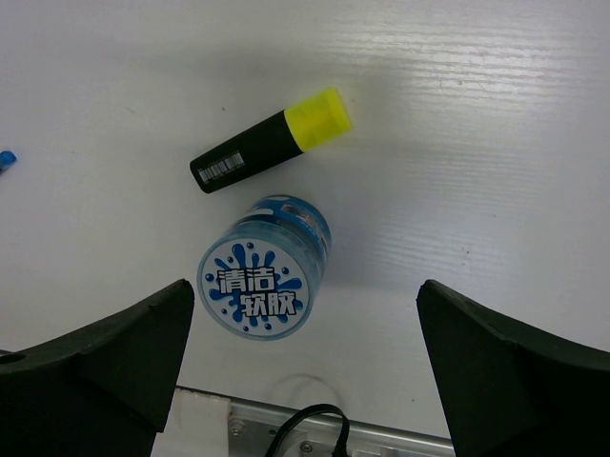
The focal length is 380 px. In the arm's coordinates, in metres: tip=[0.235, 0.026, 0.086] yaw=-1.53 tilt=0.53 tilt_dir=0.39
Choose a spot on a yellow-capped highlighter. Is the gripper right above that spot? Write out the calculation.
Yellow-capped highlighter: at (272, 140)
Going straight down, the gripper lands at: (337, 211)
Gap right in the picture ≈ -0.037 m
Gap up in the picture ≈ 0.047 m
Picture right, in the arm's axes = (cos(yaw), sin(yaw)) = (cos(-1.53), sin(-1.53)) = (0.041, -0.999)
Picture up, in the arm's axes = (-sin(yaw), cos(yaw)) = (0.999, 0.041)
Move = gap right × picture right + gap up × picture up = -0.037 × (0.041, -0.999) + 0.047 × (0.999, 0.041) = (0.045, 0.039) m
Target = tip + move = (0.235, 0.026) + (0.045, 0.039) = (0.280, 0.065) m
Distance to move = √(0.045² + 0.039²) = 0.060 m
Lined up (within 0.02 m)? 0.060 ≥ 0.02, so no
